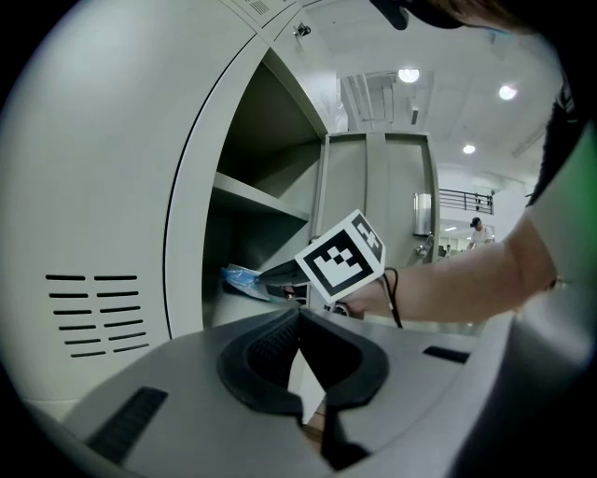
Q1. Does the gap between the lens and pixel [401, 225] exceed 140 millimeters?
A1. yes

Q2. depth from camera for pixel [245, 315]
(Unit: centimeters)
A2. ~21.8 centimeters

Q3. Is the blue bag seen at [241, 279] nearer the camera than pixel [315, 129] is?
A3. yes

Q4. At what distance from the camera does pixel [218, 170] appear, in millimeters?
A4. ~476 millimeters

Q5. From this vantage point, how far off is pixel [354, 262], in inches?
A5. ~4.9 inches

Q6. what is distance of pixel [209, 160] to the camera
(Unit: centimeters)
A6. ~9.7 centimeters

